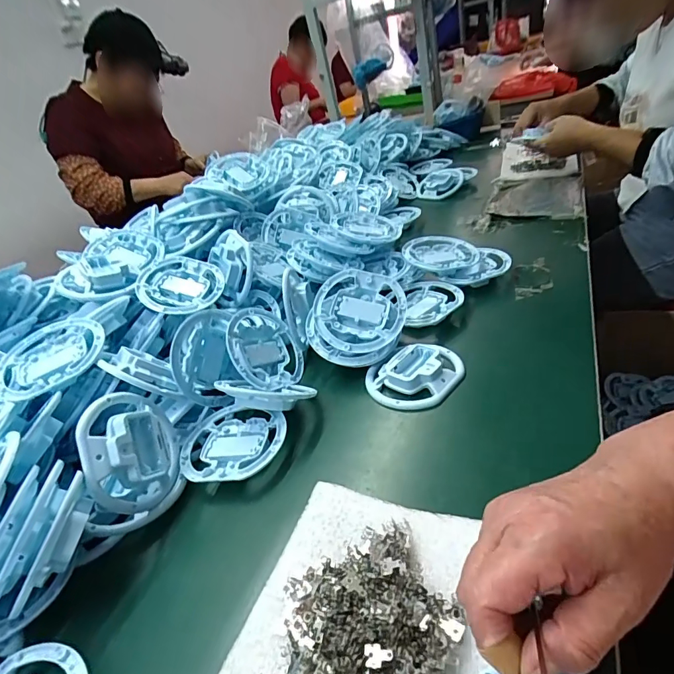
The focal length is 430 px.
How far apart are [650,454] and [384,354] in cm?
28.0

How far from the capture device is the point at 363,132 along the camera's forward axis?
1.06 m

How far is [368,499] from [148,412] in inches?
8.47

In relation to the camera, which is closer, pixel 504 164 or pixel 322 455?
pixel 322 455

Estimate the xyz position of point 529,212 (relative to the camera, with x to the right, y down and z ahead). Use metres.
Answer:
(0.333, -0.215, 0.751)

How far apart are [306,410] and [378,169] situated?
683 millimetres

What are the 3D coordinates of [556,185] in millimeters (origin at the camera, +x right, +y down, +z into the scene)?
(421, -290, 834)

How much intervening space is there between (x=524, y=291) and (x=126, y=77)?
147.1 cm

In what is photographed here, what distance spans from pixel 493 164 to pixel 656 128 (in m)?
0.40

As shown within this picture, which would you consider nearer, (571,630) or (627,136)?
(571,630)

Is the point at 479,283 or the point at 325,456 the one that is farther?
the point at 479,283

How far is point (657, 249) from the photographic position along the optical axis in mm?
818

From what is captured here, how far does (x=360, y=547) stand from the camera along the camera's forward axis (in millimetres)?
313

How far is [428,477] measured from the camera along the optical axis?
36.3cm

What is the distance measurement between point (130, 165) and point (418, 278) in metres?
1.22

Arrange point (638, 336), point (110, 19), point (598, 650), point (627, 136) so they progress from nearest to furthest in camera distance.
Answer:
point (598, 650)
point (627, 136)
point (638, 336)
point (110, 19)

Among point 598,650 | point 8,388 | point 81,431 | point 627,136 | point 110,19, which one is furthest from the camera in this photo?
point 110,19

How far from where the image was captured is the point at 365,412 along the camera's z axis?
1.496 ft

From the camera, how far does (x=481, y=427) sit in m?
0.40

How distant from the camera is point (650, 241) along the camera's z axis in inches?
32.43

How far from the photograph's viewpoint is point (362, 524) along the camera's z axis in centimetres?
33.3

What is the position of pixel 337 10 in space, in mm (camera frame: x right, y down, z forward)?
(4, -1233, 1639)

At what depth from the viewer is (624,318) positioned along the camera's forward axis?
901 millimetres
